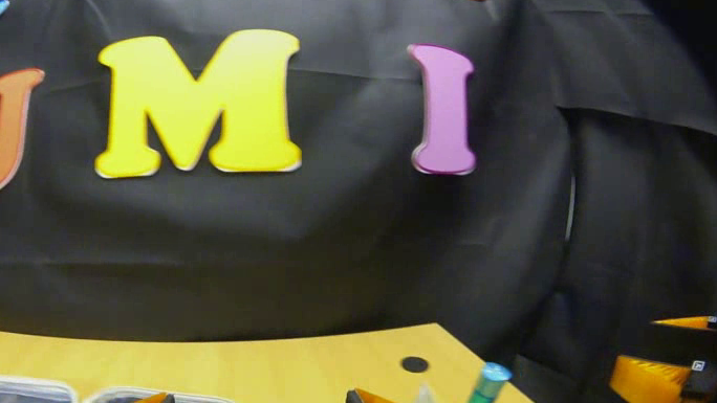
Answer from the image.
nearer the camera? the wooden table near 289,378 or the teal bottle near 484,396
The teal bottle.

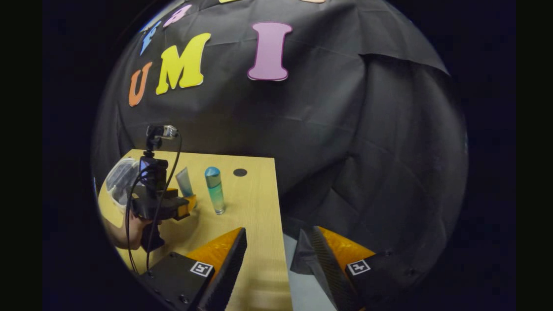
nearer the camera? the bottle near 214,190 or pixel 259,210
The bottle near 214,190.

